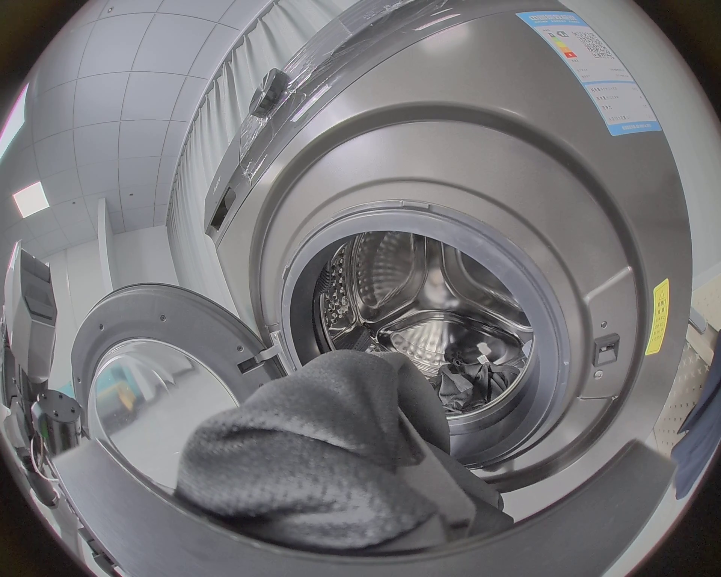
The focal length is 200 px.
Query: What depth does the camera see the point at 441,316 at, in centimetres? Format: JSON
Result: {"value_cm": 43.0}
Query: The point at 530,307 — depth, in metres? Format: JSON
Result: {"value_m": 0.101}
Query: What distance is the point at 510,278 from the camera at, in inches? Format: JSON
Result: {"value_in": 4.1}
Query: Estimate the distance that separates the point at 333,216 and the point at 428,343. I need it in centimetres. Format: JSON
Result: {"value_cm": 46.7}
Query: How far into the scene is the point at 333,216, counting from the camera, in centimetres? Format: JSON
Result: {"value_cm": 16.3}
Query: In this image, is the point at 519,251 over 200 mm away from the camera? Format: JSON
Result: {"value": false}
